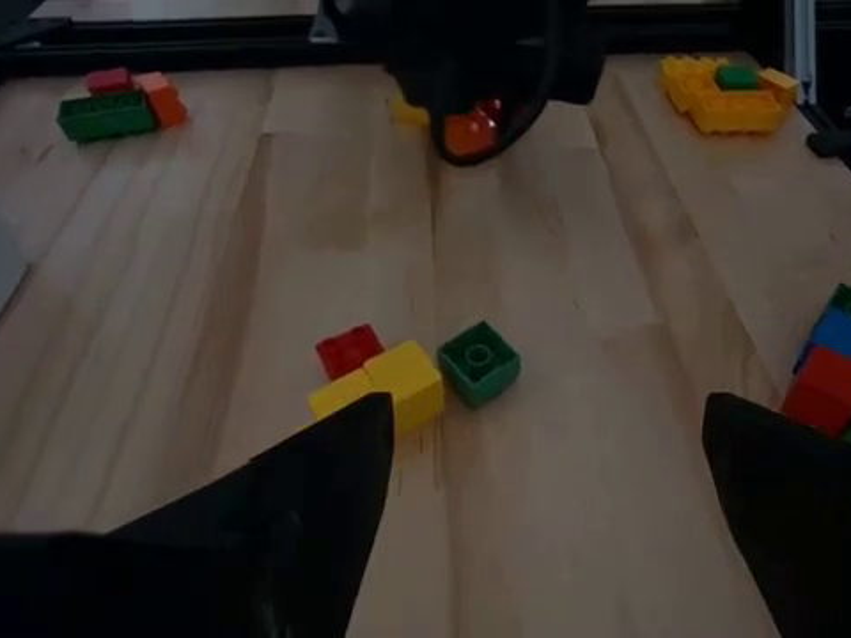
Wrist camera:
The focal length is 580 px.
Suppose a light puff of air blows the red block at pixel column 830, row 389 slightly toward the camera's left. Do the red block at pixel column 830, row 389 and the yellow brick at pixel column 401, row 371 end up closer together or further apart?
closer together
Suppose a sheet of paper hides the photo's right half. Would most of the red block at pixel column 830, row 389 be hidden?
yes
